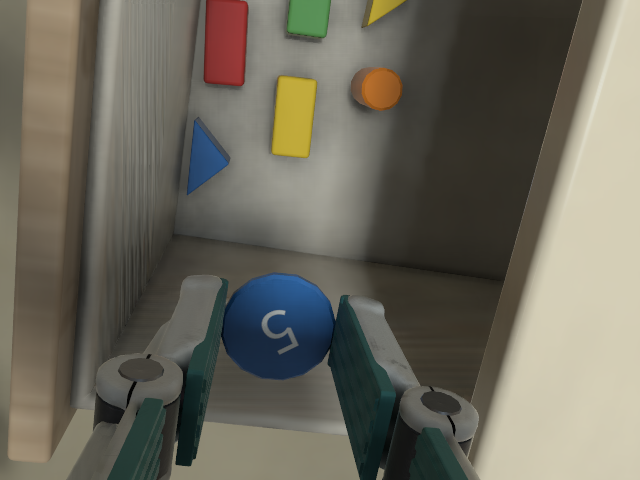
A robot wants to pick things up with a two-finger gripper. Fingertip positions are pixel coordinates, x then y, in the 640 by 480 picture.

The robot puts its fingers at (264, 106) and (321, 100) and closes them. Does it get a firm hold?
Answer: Yes

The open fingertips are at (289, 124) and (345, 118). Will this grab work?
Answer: No

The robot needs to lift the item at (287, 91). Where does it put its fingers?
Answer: [[259, 111], [325, 119]]

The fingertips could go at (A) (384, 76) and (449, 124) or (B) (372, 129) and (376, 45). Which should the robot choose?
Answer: B

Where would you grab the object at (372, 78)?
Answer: [[366, 121], [383, 53]]

